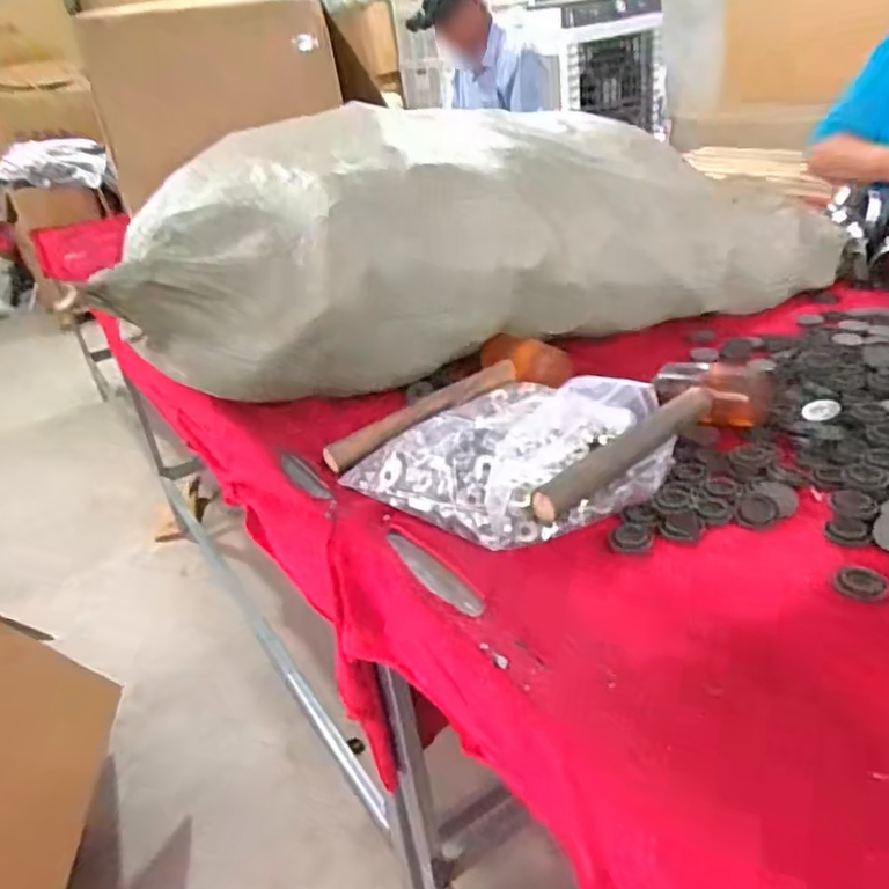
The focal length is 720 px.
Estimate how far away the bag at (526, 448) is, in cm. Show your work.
Opposite edges: (371, 498), (650, 385)
True size ≈ 26.5 cm
Size in the image = √((650 - 371)² + (498 - 385)²) = 301 px
Depth = focal length · true size / size in the image = 720 · 26.5 / 301 = 63.4 cm
